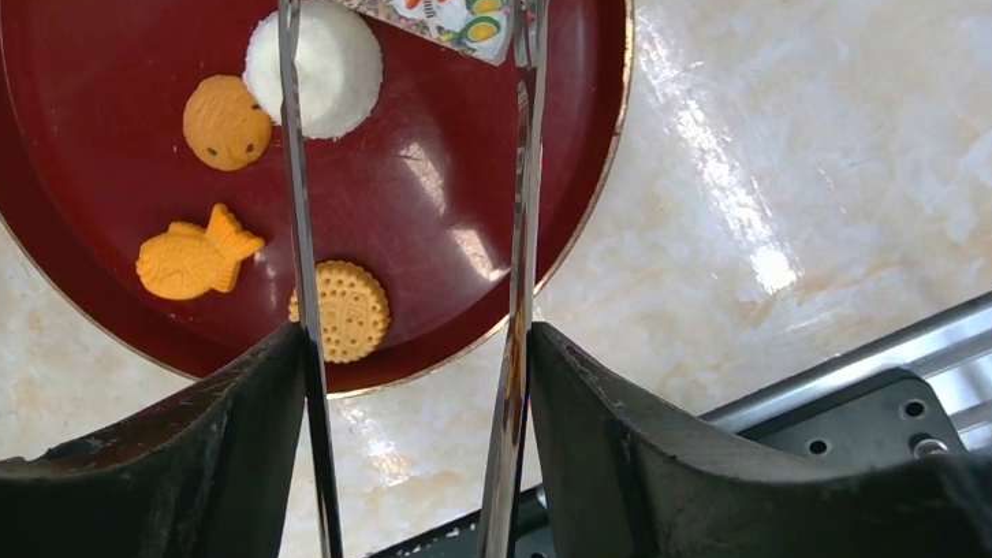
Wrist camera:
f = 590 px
In which direction, left or right, would the small white sweet located at (338, 51) need to slide to be horizontally centred in this wrist-camera image? right
Can you tell me whether the red tray located at (97, 12) is within 44 cm of the gripper's fingertips in a straight line? yes
In the direction the gripper is pointing, would moving 7.9 cm take the fingertips beyond the small white sweet located at (338, 51)? no
